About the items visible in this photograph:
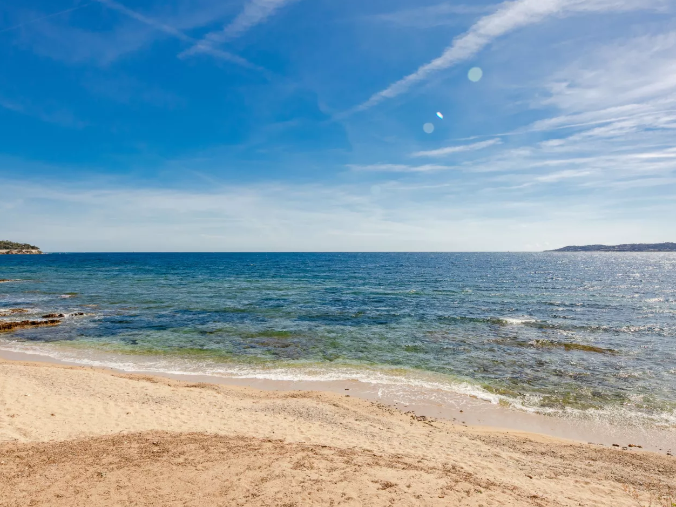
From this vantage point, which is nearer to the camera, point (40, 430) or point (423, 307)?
point (40, 430)

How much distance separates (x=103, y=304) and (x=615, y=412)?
45069 mm

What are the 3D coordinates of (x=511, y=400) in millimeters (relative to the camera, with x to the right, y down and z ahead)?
(7654, 6585, 16876)

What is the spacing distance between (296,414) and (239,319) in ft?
66.4

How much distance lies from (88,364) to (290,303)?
23.7 metres

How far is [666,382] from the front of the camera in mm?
19505

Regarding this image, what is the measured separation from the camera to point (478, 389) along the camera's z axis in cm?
1805

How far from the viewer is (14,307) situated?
37784 millimetres

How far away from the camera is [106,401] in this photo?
45.3ft

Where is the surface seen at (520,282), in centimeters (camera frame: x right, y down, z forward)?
(3388, 566, 7115)

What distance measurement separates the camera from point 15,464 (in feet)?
27.7

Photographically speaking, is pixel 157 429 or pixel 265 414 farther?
pixel 265 414

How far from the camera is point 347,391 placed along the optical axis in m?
17.5

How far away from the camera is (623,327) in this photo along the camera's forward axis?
107 ft

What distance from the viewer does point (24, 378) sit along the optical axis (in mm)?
15861

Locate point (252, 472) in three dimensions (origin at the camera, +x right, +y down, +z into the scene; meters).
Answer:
(-2.01, 5.14, 8.62)

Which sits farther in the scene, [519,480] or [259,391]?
[259,391]

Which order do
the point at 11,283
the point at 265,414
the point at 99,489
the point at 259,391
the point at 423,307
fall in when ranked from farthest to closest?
the point at 11,283
the point at 423,307
the point at 259,391
the point at 265,414
the point at 99,489

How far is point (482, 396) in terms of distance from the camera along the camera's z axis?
679 inches

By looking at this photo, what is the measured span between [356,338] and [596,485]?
17.6m

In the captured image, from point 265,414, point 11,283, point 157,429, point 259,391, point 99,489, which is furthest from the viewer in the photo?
point 11,283

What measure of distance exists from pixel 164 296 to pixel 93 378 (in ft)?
107

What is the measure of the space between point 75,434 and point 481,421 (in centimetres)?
1404
